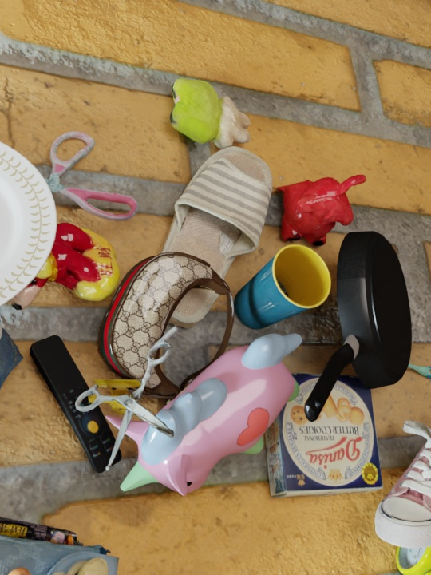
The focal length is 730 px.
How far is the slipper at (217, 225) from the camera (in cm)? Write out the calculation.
Opposite edges: (270, 169), (170, 321)
True span parallel to the image plane ≈ 22.6 cm
Span in pixels = √((270 − 170)² + (321 − 169)²) = 182 px
Depth = focal length × true span ÷ span in pixels = 730 × 22.6 ÷ 182 = 90.6 cm
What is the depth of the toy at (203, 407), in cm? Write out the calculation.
Opposite edges: (126, 477), (298, 346)
True span parallel to the image plane ≈ 22.9 cm
Span in pixels = √((298 − 126)² + (477 − 346)²) = 216 px
Depth = focal length × true span ÷ span in pixels = 730 × 22.9 ÷ 216 = 77.4 cm
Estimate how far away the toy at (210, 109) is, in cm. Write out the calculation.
Opposite edges: (170, 120), (249, 120)
True span parallel to the image plane ≈ 10.6 cm
Span in pixels = 249 − 170 = 79 px
Depth = focal length × true span ÷ span in pixels = 730 × 10.6 ÷ 79 = 97.9 cm
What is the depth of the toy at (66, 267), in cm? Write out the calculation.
Opposite edges: (10, 303), (112, 247)
True span parallel to the image plane ≈ 12.7 cm
Span in pixels = √((112 − 10)² + (303 − 247)²) = 116 px
Depth = focal length × true span ÷ span in pixels = 730 × 12.7 ÷ 116 = 79.9 cm
